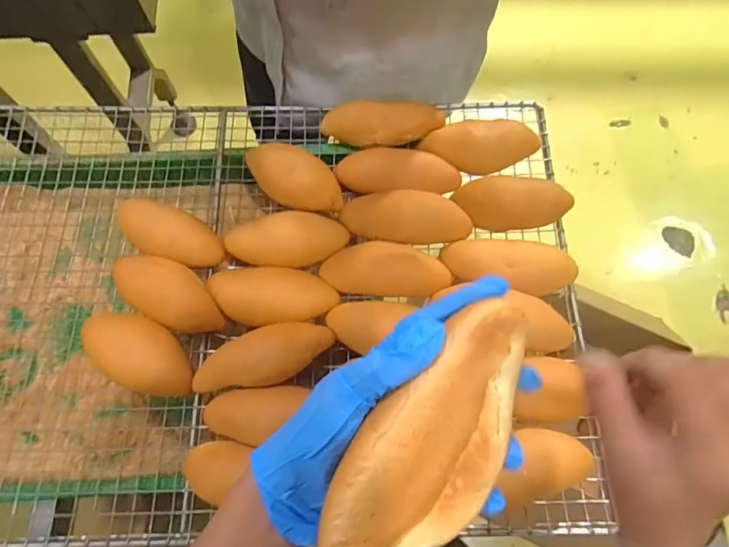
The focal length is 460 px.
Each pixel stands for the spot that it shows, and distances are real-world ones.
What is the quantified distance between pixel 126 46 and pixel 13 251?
2.462ft

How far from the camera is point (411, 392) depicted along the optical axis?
219 millimetres

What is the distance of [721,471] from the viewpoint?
19.4 centimetres

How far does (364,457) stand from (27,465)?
1.711ft

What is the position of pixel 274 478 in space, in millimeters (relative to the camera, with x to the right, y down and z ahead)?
(-48, 109, 244)

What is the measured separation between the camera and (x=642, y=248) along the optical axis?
1.527 m

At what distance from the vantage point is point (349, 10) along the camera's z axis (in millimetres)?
542

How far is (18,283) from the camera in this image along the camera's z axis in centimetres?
64.7

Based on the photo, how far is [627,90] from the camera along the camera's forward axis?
1719 millimetres

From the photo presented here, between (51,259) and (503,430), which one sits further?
(51,259)

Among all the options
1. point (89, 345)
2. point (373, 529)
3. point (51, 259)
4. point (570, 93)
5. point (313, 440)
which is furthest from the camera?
point (570, 93)

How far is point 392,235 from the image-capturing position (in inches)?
21.73

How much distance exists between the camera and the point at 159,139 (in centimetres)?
62.0

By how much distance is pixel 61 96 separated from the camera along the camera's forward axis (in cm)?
100.8

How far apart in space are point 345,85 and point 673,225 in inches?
54.00

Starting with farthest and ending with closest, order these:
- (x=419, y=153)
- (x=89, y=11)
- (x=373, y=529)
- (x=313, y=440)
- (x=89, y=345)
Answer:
(x=89, y=11), (x=419, y=153), (x=89, y=345), (x=313, y=440), (x=373, y=529)

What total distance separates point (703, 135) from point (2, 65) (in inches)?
78.97

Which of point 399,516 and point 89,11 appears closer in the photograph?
point 399,516

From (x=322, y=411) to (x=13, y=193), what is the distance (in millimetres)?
606

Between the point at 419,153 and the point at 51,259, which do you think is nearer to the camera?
the point at 419,153

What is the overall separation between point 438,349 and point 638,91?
1.904 m

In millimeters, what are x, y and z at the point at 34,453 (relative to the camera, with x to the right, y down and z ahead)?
(-387, 211, 542)

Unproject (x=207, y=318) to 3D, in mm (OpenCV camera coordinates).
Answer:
(-178, 50, 521)
